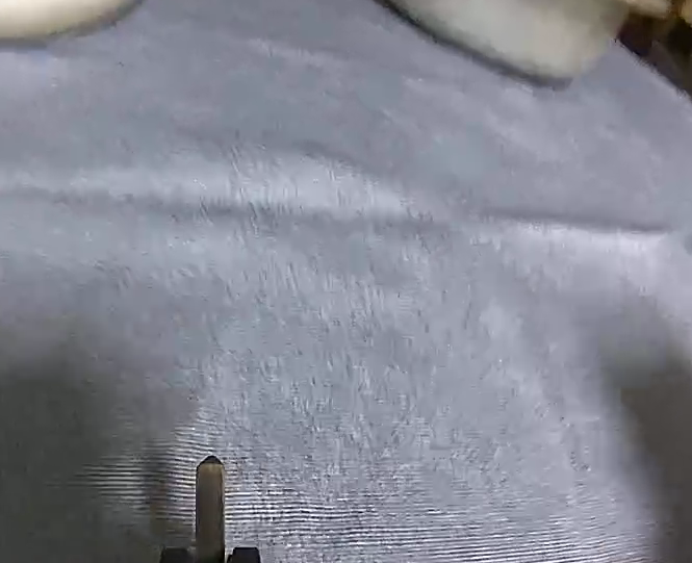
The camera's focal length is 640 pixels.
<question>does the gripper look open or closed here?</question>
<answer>can't tell for sure</answer>
<question>What depth does the camera see the spot at pixel [532, 463] at in centimetres? A rough figure will do. Just the number.</question>
<answer>21</answer>
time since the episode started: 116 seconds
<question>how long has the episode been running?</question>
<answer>116 seconds</answer>
<question>Let me know the depth of the spot near [210, 510]. (in centimetres) A rough figure will do. Just the number.</question>
<answer>12</answer>
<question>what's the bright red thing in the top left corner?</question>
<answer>the thing in the top left corner isn't red, it's a pale cream colour.</answer>
<question>From the camera's point of view, is the spot at pixel [141, 204] more than 16 centimeters away? Write 1 for yes and 0 for no.</question>
<answer>1</answer>
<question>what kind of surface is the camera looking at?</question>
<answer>a shiny, wrinkled grey cloth-like surface</answer>
